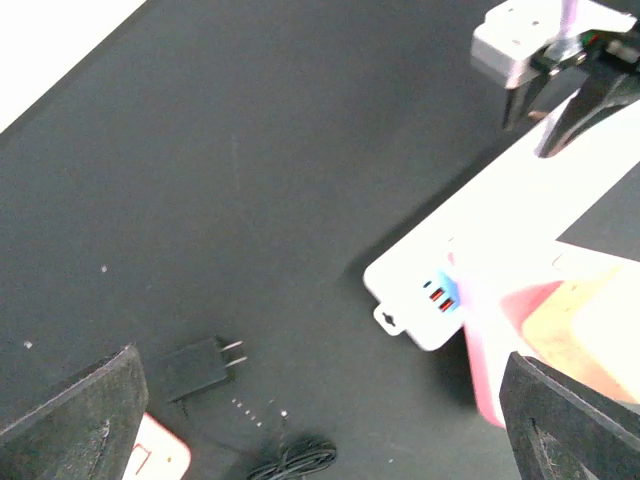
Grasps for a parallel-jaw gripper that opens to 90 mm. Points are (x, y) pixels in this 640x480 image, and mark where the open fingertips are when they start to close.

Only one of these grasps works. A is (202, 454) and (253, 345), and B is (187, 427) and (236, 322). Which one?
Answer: B

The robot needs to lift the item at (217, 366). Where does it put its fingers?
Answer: [[191, 335], [210, 404]]

